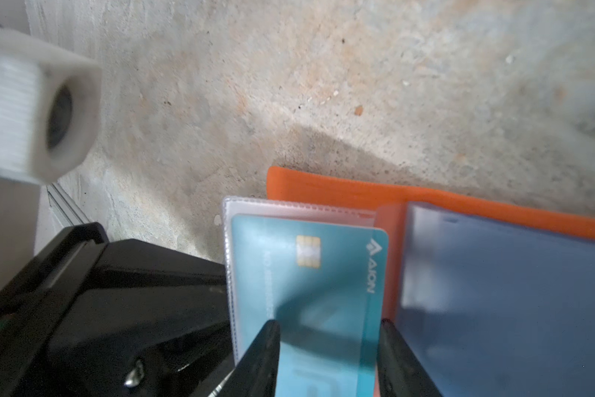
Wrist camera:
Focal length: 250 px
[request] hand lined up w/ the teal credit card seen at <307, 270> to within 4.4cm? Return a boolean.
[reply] True
